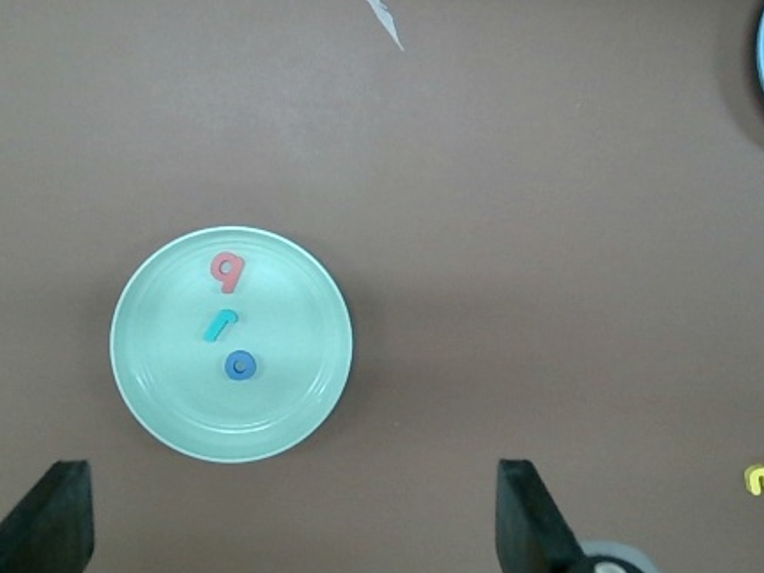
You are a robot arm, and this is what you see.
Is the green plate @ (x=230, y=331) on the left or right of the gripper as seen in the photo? Left
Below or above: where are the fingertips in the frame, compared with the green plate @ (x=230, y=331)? Below
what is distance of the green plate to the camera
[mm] 585 mm
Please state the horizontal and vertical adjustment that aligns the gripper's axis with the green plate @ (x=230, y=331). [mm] Left: 83 mm, then down: 73 mm
